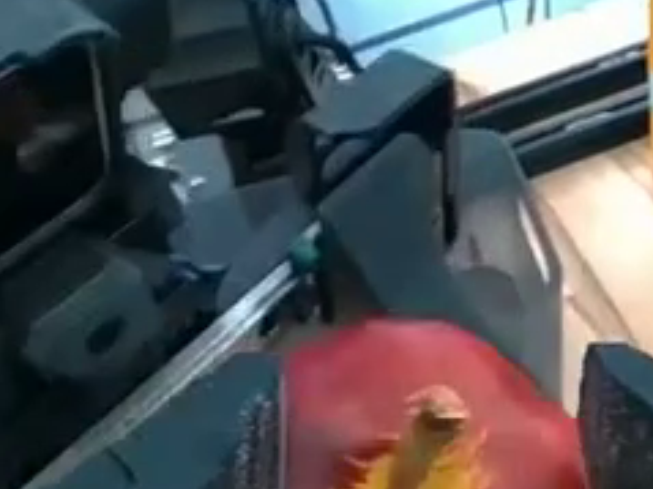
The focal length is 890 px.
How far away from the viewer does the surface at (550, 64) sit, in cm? Approximately 61.1 centimetres.
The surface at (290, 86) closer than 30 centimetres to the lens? no
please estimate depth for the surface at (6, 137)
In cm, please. Estimated at 12.8 centimetres.
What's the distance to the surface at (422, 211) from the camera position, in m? 0.165 metres from the camera.
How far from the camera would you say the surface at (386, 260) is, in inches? Estimated at 6.3 inches.
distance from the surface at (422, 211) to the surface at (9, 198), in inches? It comes to 2.8 inches.
